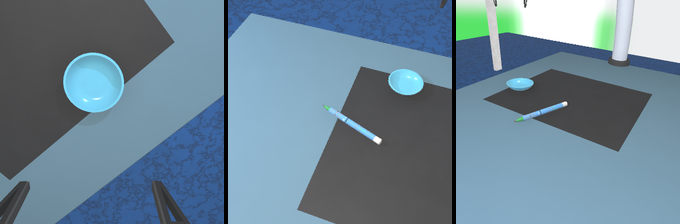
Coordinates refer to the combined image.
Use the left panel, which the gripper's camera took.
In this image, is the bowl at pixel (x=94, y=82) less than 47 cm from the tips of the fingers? yes
